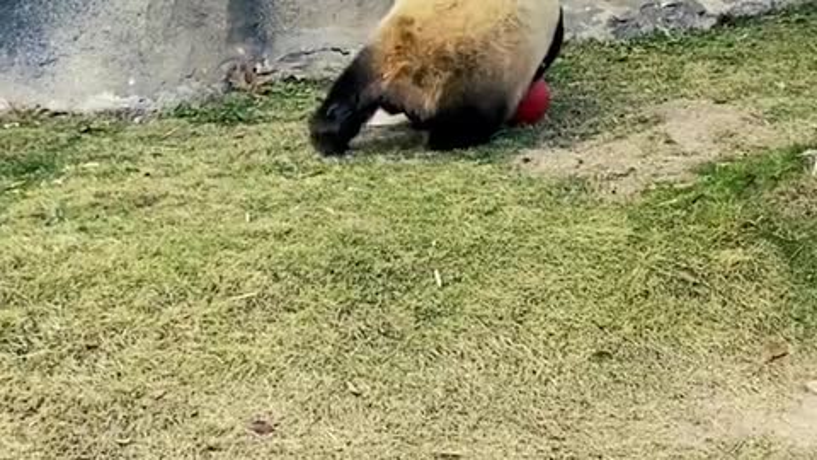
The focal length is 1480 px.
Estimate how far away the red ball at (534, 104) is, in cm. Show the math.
Endpoints: (545, 80), (518, 124)
Real size ≈ 17.0 cm
Size in the image = √((545 − 518)² + (124 − 80)²) = 52 px
Distance = focal length × real size / size in the image = 1480 × 17.0 / 52 = 483.8 cm
